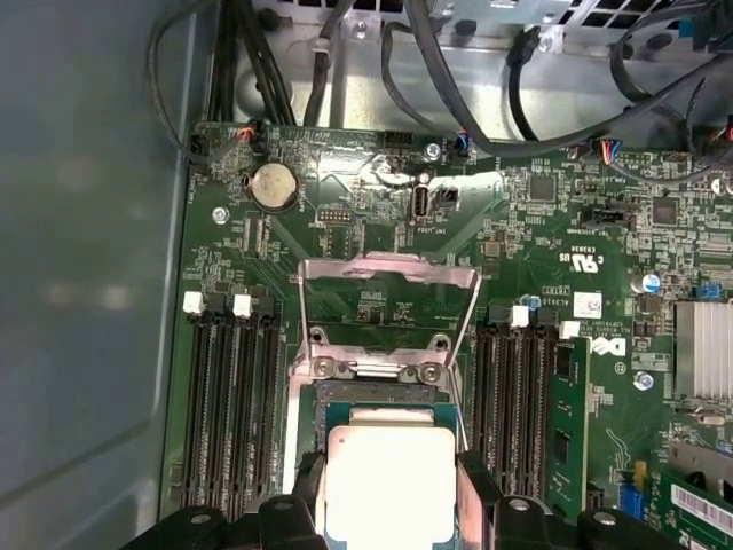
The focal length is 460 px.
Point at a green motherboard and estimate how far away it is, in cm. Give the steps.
Position in the image: (597, 251)
Endpoints: (176, 318), (675, 343)
Apparent size = √((675 - 176)² + (343 - 318)²) = 500 px
Real size ≈ 22.5 cm
Depth = focal length · real size / apparent size = 460 · 22.5 / 500 = 20.7 cm
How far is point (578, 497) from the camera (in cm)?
17.0
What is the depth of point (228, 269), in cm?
20.4
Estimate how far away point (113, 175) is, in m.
0.15
